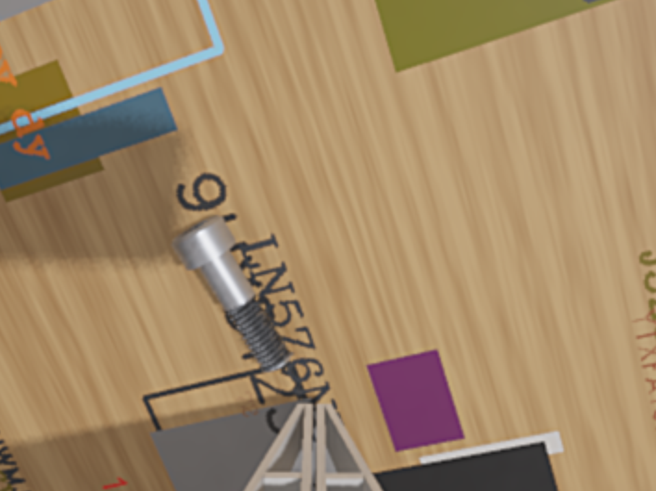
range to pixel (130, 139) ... 15.1 cm
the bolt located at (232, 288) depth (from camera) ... 14.8 cm
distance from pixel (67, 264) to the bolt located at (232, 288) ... 4.4 cm
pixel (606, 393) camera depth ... 15.3 cm
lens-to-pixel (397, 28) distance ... 13.6 cm
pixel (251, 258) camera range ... 15.5 cm
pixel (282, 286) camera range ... 15.6 cm
